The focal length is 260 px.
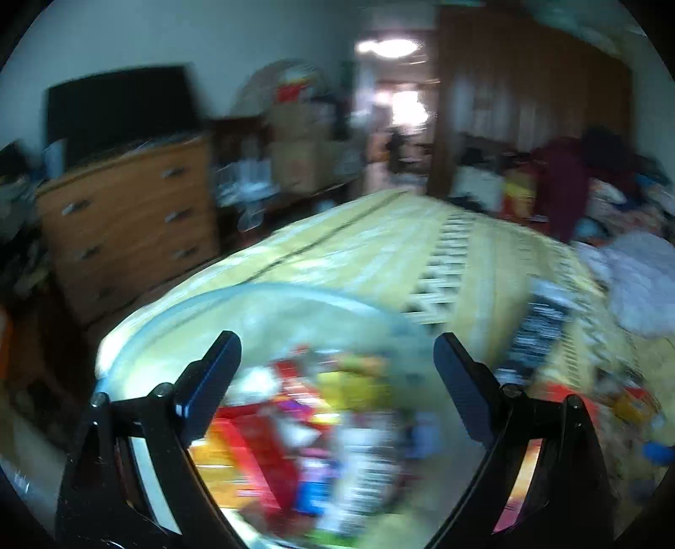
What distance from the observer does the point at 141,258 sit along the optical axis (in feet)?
2.73

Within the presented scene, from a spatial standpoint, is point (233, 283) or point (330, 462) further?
point (233, 283)

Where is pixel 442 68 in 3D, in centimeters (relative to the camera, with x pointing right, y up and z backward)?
(87.6, 161.9, -148.2)

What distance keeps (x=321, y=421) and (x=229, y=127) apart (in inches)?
62.99

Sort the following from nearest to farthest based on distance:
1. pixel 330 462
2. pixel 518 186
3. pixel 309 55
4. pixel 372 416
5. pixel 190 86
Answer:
1. pixel 330 462
2. pixel 372 416
3. pixel 190 86
4. pixel 518 186
5. pixel 309 55

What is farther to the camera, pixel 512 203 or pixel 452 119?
pixel 452 119

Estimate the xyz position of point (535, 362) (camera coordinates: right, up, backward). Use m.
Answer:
(0.286, -0.130, -0.267)

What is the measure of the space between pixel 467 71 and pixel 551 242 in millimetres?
1493

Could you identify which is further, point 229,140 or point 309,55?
point 309,55

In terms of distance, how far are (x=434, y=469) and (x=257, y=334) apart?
326 mm

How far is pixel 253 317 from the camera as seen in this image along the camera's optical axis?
16.80 inches

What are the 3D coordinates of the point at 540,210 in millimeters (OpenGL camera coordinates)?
(1315, 380, -1230)

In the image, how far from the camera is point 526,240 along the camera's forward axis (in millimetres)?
920

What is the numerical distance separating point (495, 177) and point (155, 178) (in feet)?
6.33

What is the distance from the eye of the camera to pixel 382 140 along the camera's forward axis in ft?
12.15

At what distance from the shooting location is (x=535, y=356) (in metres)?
0.27

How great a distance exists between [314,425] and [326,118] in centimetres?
183.6

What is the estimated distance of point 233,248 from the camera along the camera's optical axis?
1.37 meters

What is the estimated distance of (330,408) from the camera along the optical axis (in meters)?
0.23

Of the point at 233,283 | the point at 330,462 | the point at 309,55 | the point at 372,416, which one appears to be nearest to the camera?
the point at 330,462

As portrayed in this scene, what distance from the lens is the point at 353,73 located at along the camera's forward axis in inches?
81.53

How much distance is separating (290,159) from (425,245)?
1.11 metres

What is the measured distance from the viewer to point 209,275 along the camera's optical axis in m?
0.53
